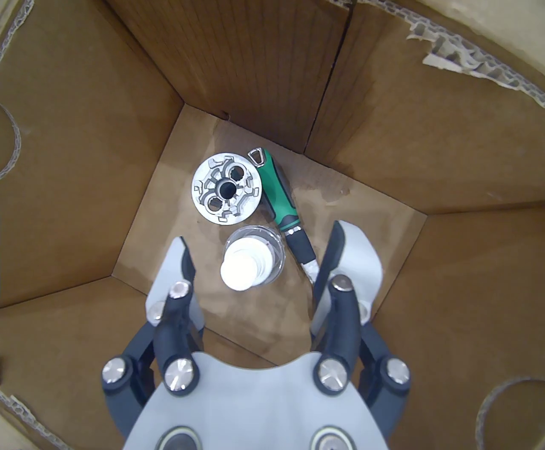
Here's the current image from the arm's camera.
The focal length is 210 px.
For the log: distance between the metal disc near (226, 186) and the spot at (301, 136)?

7.8 centimeters

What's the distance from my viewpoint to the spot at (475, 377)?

10.2 centimeters

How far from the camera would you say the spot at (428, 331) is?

14.7 centimeters

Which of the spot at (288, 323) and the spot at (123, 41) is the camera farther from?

the spot at (288, 323)

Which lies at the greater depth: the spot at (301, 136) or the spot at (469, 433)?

the spot at (301, 136)

